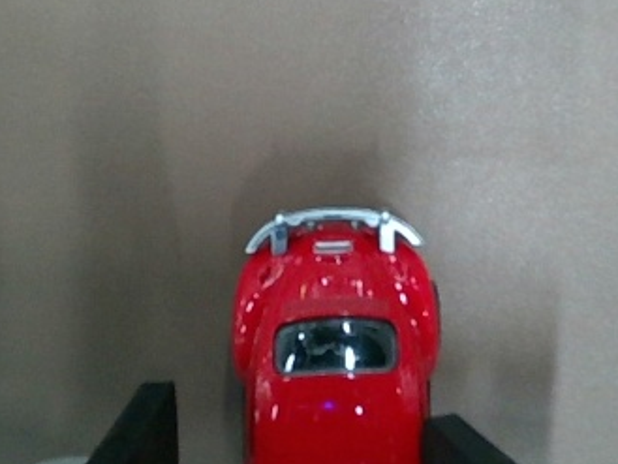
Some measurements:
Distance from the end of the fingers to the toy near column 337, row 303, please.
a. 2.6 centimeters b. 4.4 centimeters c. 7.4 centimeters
b. 4.4 centimeters
